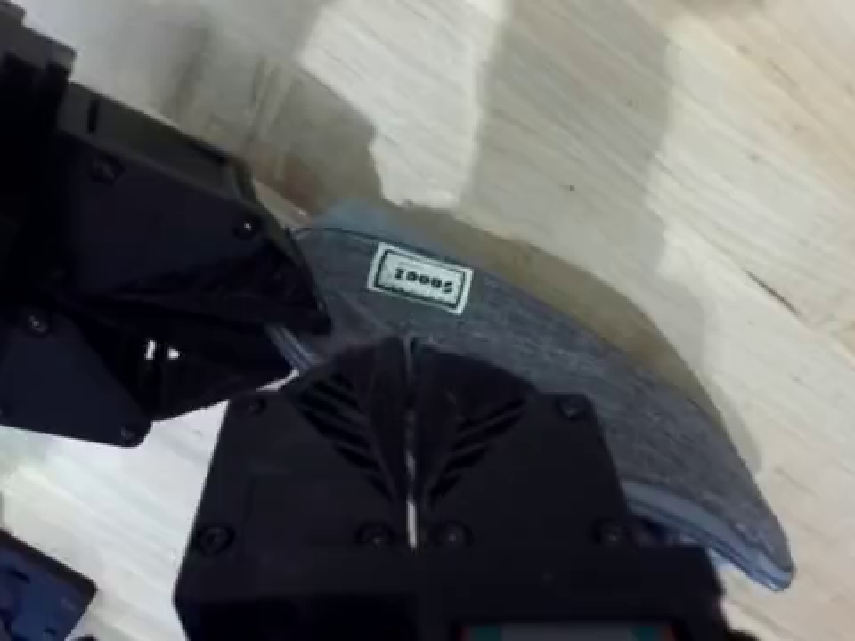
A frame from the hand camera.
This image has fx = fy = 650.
The physical length of the label near (x=417, y=276) comes to roughly 3.7 centimetres.
The label near (x=417, y=276) lies at roughly 23.9 centimetres from the camera.
